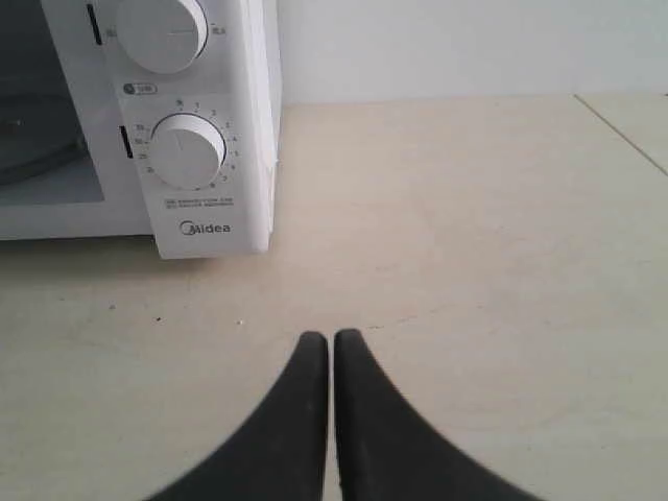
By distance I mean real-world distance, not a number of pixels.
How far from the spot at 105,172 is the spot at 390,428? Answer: 34.8 centimeters
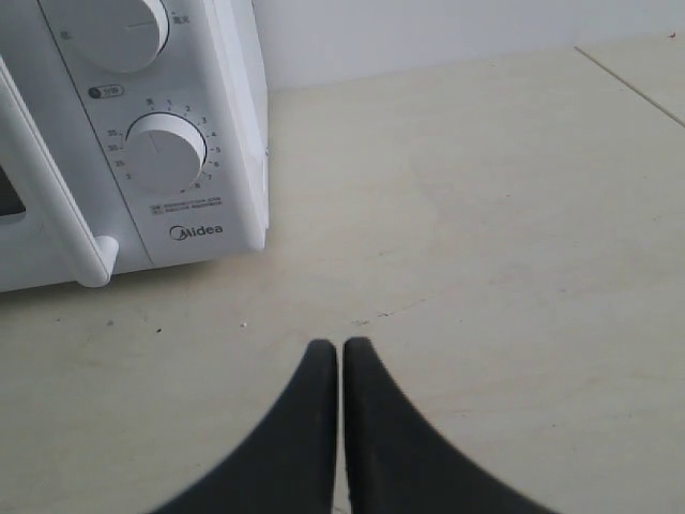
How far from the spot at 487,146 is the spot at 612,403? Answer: 28.1 centimeters
